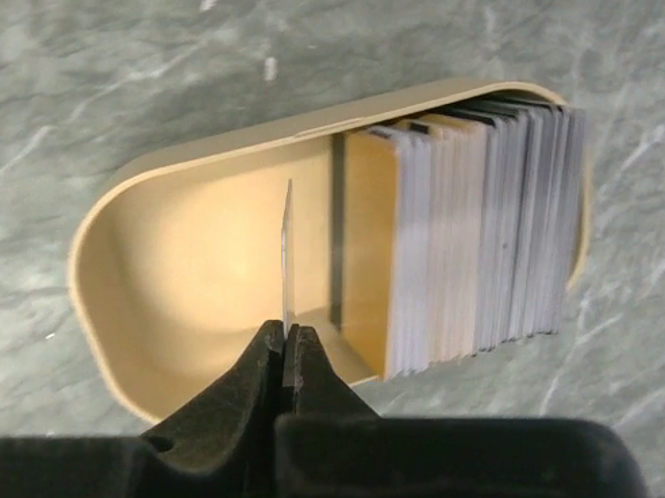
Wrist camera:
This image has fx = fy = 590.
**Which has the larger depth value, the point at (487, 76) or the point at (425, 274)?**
the point at (487, 76)

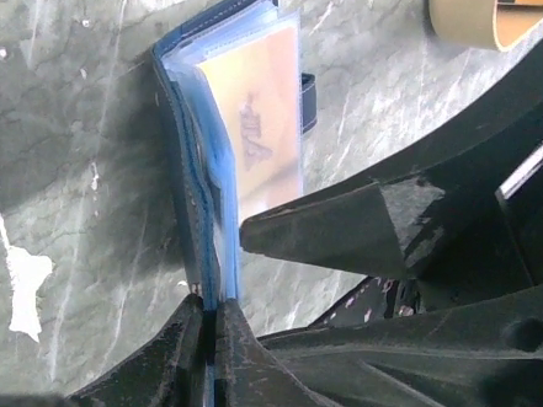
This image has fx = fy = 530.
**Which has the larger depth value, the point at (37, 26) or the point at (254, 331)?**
the point at (254, 331)

